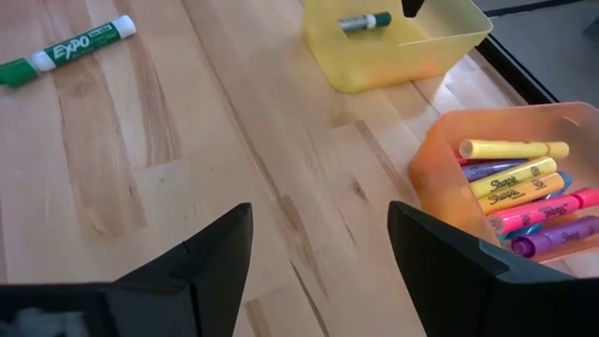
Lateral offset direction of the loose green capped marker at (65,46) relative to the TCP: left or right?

Left

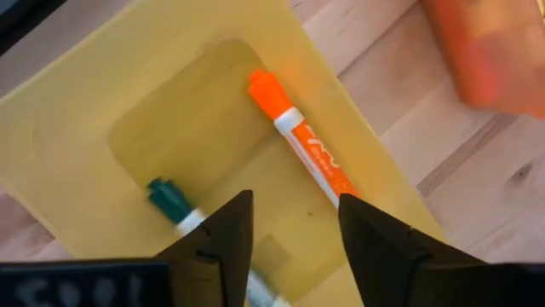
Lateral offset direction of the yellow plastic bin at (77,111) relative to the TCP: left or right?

Left

